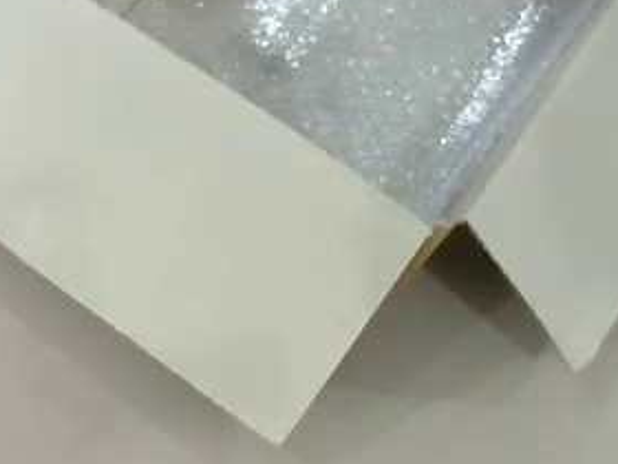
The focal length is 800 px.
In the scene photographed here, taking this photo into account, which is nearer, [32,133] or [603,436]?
[32,133]

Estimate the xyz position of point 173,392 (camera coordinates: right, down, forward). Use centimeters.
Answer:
(-7.0, 8.1, 40.2)

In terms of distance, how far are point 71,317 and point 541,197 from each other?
245 millimetres

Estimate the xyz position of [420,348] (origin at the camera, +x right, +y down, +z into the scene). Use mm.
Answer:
(59, 61, 415)

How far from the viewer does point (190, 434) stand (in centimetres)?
39.6

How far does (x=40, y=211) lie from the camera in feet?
1.245

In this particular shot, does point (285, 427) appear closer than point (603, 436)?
Yes

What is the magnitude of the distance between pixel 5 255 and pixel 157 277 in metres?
0.108

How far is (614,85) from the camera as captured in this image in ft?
1.196

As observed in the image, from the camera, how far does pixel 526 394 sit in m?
0.411

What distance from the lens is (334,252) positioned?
0.341 m

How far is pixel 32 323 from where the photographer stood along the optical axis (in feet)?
1.337

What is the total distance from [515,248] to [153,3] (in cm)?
26.1

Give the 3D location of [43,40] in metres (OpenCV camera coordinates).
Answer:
(-0.126, -0.093, 0.361)

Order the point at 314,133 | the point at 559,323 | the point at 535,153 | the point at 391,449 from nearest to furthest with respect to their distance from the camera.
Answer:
1. the point at 535,153
2. the point at 559,323
3. the point at 391,449
4. the point at 314,133

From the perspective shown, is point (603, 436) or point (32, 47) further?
point (603, 436)

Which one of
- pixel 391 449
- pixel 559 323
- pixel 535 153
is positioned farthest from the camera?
pixel 391 449

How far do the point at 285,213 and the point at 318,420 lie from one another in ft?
0.394

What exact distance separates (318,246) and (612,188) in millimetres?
149

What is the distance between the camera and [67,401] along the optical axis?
1.302 feet

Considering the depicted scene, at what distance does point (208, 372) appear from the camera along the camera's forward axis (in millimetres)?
370

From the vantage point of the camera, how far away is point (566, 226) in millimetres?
355

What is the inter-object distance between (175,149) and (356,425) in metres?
0.167
